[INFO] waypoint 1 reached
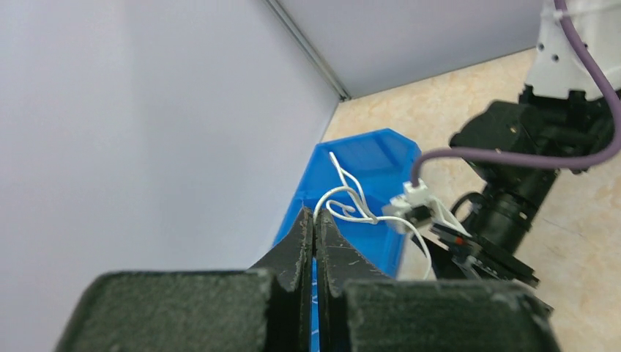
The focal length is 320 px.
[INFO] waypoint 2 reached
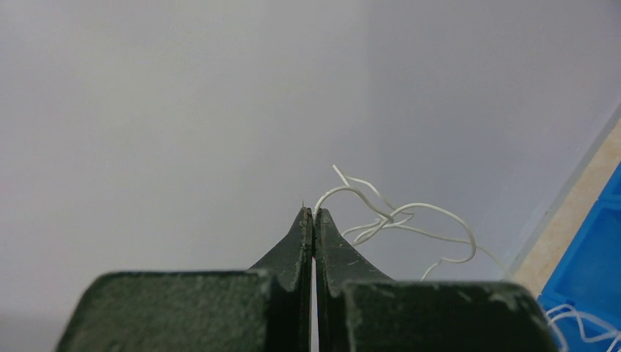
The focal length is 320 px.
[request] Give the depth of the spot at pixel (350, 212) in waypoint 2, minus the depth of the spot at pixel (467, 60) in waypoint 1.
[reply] -11.5 inches
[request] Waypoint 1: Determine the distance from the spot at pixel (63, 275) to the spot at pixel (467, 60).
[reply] Around 40.5 inches
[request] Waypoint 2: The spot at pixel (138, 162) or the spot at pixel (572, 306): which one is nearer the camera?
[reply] The spot at pixel (572, 306)
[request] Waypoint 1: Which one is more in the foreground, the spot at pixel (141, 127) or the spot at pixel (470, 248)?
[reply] The spot at pixel (470, 248)
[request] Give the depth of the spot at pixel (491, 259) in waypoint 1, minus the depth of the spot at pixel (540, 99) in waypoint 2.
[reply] -12.3 inches
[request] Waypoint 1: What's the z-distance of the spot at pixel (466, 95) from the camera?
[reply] Around 28.7 inches
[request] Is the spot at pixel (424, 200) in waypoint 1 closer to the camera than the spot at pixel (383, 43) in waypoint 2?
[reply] Yep
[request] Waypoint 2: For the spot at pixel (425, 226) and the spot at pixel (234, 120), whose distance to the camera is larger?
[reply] The spot at pixel (425, 226)
